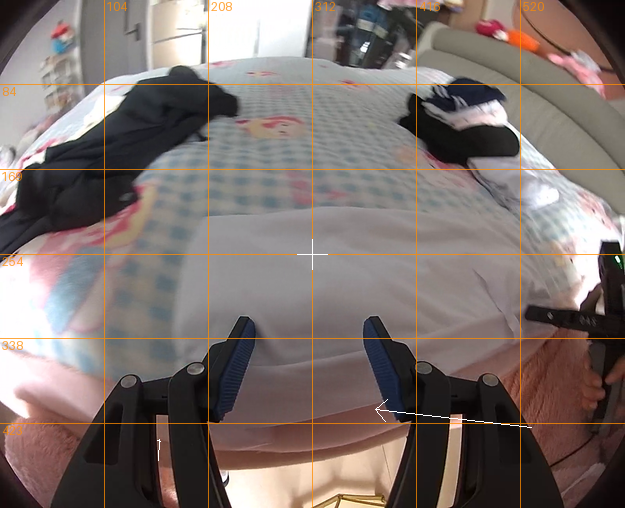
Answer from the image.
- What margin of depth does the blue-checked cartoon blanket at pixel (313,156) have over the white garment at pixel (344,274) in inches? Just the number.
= 5.7
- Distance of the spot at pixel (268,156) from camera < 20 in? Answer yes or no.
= yes
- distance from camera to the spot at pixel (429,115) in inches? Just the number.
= 17.1
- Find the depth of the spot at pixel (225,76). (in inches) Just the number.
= 25.9
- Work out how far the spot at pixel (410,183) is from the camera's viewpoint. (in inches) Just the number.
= 12.0
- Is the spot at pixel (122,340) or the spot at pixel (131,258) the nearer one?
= spot at pixel (122,340)
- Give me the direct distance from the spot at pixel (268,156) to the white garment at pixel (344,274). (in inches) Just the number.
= 8.4
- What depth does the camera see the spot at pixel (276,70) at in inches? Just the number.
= 30.1
